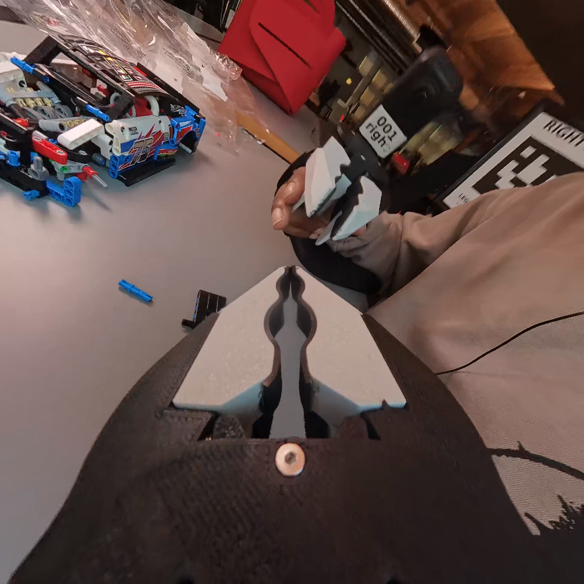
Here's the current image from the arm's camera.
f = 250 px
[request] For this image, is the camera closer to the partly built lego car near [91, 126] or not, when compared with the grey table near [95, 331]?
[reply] nope
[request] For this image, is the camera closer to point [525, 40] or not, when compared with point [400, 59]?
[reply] yep
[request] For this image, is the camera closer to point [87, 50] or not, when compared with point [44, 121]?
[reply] nope
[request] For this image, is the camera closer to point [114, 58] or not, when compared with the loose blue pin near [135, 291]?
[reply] nope
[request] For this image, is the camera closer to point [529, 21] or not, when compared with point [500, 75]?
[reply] yep
